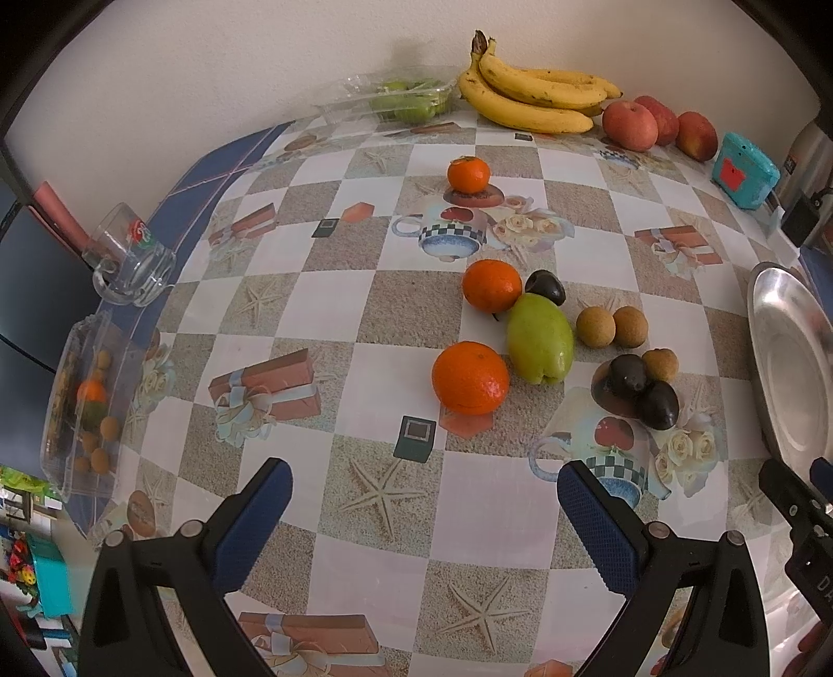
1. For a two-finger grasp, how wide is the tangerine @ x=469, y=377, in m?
0.040 meters
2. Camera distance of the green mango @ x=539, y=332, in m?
0.157 meters
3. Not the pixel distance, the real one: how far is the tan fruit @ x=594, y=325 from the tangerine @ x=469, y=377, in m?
0.085 meters
